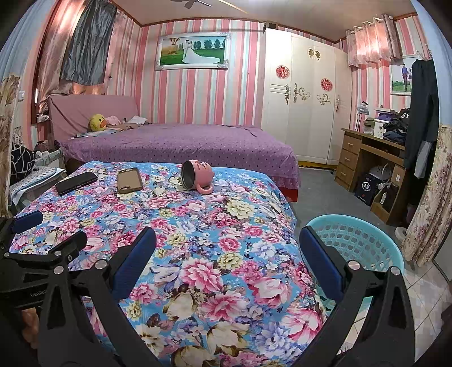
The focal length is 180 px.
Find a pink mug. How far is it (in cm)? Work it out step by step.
Pixel: (197, 174)
Edge pixels: (196, 189), (198, 160)
Span in pixels = sqrt((198 - 196)^2 + (189 - 160)^2) = 29 px
Physical span ≈ 7.6 cm
Distance = focal length * physical span / span in pixels = 180 * 7.6 / 29 = 47.2 cm
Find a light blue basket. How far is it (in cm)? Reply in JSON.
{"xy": [356, 240], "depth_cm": 33.3}
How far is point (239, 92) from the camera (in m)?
2.796
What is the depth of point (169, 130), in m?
1.811
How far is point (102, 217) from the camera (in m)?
0.304
